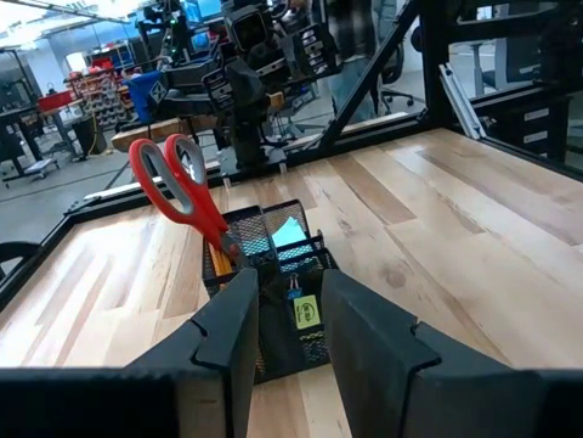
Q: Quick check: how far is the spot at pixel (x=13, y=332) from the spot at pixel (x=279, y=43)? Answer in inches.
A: 19.2 inches
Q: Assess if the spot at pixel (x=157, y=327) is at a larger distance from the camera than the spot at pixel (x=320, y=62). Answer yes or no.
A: no
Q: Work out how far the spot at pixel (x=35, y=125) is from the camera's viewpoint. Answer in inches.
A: 180.0 inches or so.
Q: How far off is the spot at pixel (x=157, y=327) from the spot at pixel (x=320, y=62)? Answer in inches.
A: Looks like 15.4 inches.
